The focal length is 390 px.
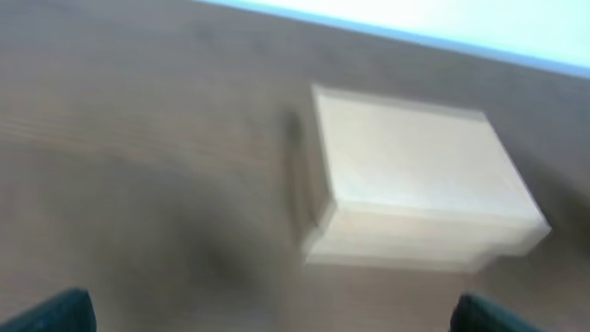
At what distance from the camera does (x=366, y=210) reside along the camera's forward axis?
0.999 ft

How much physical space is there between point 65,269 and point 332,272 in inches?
9.47

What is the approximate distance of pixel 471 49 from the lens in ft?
2.406

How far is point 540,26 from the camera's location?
711 mm

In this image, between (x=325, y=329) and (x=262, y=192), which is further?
(x=262, y=192)

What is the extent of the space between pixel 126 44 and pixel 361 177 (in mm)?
378

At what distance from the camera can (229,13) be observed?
2.018 feet

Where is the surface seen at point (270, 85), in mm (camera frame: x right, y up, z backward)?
(-34, 109, -530)

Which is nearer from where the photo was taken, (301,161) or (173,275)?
(173,275)

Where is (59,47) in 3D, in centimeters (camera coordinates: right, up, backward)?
(-30.0, 15.1, -47.5)

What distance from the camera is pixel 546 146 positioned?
606mm

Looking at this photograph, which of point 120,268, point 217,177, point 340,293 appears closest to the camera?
point 120,268

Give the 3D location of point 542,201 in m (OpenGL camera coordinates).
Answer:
(0.323, -0.047, -0.525)

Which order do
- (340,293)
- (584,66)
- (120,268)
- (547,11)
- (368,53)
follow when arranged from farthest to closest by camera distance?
1. (584,66)
2. (547,11)
3. (368,53)
4. (340,293)
5. (120,268)

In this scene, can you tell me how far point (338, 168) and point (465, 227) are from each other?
0.118m

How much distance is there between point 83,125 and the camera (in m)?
0.409

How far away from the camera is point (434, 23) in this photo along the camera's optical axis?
0.692 meters

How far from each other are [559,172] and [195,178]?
508 mm

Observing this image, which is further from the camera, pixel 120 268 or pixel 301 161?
pixel 301 161

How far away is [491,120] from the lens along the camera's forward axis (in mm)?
613

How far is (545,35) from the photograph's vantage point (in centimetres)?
72.4

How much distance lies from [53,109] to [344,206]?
0.338 meters

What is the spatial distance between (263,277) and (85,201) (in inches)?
7.26
